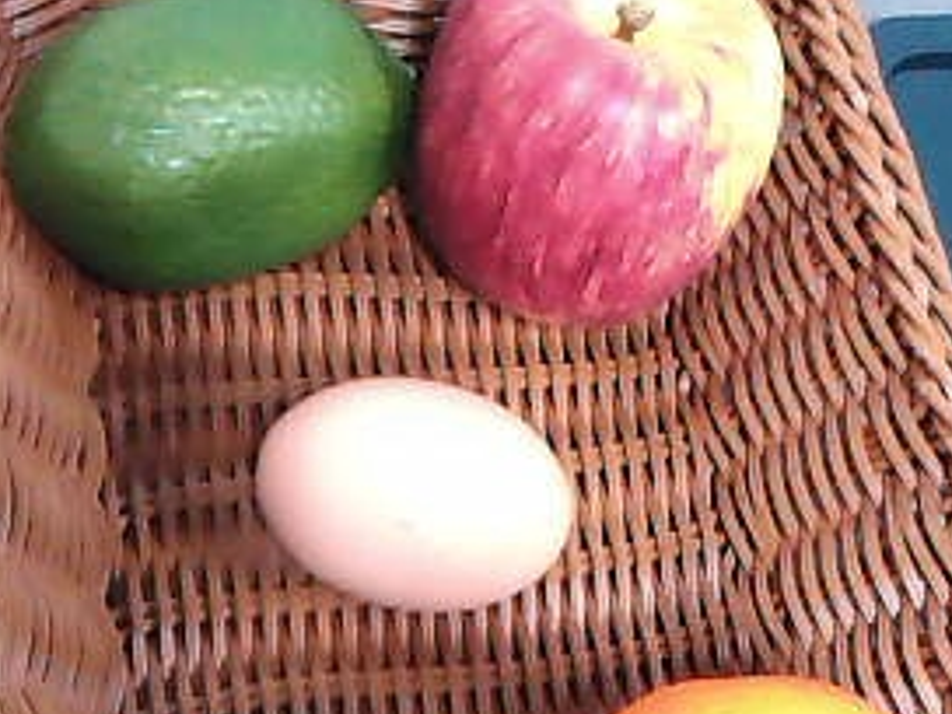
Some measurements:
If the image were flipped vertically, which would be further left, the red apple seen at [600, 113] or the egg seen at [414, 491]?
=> the egg
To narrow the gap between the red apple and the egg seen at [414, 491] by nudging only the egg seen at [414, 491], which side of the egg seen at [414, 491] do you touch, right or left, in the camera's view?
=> left
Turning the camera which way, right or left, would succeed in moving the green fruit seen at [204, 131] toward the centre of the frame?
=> left
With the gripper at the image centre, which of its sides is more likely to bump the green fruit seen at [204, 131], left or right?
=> left
